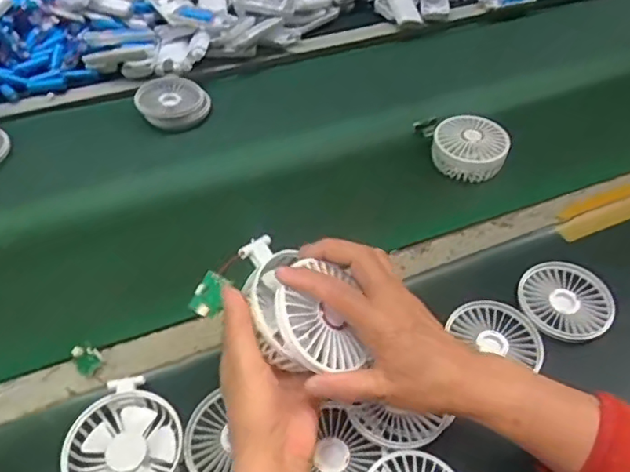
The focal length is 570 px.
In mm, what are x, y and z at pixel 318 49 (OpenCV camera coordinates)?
(5, -286, 876)

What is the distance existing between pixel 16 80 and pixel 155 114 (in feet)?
0.642

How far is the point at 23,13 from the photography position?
0.786 metres

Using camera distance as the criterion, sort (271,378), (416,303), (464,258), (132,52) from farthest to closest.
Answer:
1. (132,52)
2. (464,258)
3. (416,303)
4. (271,378)

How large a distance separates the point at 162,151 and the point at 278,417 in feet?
1.379

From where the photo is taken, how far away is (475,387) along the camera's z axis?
0.393 metres

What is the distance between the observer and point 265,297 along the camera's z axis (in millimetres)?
438

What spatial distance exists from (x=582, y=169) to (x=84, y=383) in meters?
0.879

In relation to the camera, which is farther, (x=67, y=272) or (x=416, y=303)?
(x=67, y=272)

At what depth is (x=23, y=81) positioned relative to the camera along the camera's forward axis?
76.0 cm

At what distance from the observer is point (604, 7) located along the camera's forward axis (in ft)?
3.570

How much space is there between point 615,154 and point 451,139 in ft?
1.476

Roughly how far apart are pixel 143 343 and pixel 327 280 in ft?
0.731

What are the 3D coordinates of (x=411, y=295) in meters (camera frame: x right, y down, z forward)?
(0.072, 0.045, 0.425)

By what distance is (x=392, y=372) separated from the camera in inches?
15.54

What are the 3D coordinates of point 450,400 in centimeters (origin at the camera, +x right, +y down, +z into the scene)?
(9.4, 11.3, 39.4)

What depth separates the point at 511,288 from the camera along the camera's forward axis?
584 mm

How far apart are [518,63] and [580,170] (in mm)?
266

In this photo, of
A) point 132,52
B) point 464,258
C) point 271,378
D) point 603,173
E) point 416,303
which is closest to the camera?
point 271,378

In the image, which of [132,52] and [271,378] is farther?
[132,52]

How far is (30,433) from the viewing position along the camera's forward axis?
0.471 m

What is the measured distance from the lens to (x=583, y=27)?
1.102 metres

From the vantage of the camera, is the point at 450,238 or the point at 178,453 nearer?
the point at 178,453
